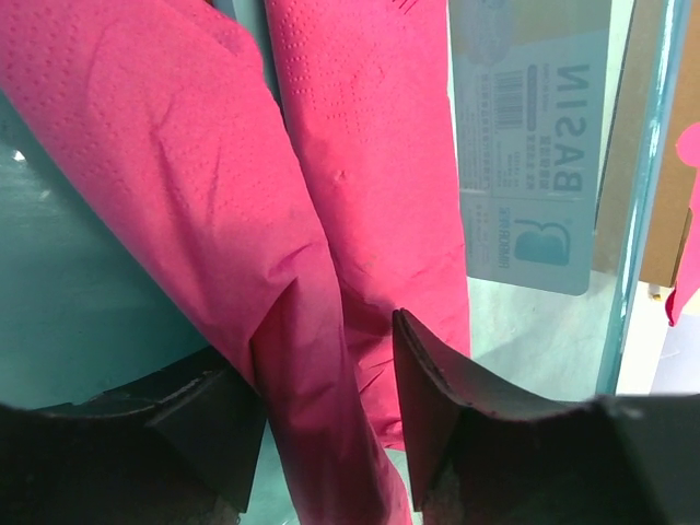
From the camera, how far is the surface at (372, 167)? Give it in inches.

4.8

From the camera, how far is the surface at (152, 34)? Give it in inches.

3.1

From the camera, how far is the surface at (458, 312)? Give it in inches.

6.7

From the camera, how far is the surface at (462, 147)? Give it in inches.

6.5

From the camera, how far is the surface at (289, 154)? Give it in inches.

4.0

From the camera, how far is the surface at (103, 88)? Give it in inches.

2.9

